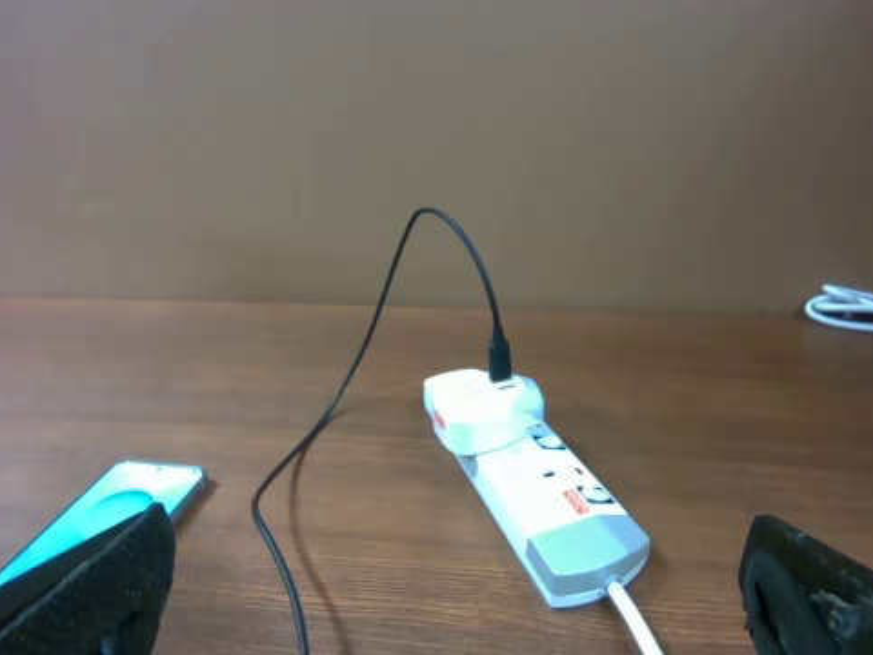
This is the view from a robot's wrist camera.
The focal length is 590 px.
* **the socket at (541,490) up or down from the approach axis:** Down
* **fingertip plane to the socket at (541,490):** 20 cm
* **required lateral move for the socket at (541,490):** Right
